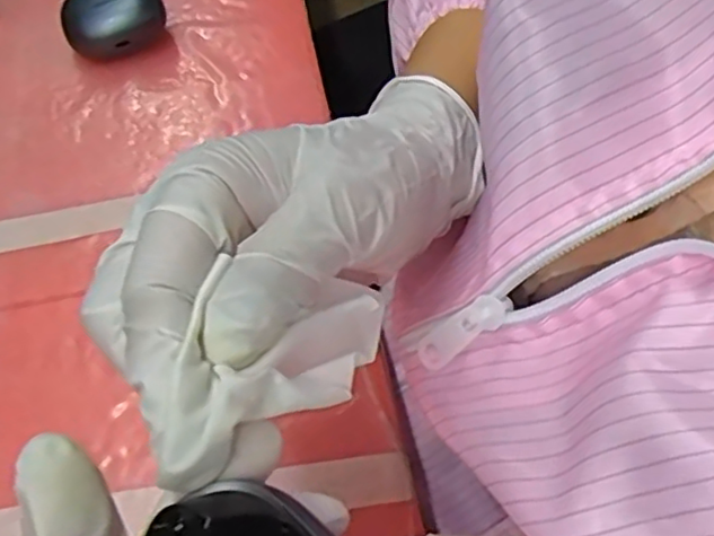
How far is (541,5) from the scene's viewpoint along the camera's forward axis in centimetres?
19.7

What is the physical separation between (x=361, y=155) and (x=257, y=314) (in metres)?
0.055

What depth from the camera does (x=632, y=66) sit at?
7.32 inches

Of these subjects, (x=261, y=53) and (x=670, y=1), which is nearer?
(x=670, y=1)

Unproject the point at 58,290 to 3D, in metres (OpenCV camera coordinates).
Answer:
(-0.137, 0.010, 0.336)

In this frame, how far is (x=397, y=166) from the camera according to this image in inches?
7.81

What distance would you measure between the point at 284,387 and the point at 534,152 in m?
0.091

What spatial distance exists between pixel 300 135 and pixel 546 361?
0.094m

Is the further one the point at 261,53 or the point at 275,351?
the point at 261,53

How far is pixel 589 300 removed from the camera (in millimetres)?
181

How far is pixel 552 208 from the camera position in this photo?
186 millimetres

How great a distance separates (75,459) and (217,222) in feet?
0.208

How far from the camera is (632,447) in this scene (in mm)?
151

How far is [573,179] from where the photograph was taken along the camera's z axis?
185mm

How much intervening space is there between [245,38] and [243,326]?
0.986ft

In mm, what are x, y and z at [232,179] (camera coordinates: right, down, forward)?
(-33, -24, 187)

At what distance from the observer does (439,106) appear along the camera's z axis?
23.8cm

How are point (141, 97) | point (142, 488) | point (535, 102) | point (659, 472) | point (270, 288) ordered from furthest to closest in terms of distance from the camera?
point (141, 97), point (142, 488), point (535, 102), point (270, 288), point (659, 472)

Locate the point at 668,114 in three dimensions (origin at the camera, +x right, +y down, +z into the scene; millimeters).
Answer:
(84, -42, 180)

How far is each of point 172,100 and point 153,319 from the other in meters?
0.255

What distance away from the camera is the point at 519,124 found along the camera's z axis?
0.627 feet

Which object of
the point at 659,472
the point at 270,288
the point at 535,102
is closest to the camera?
the point at 659,472
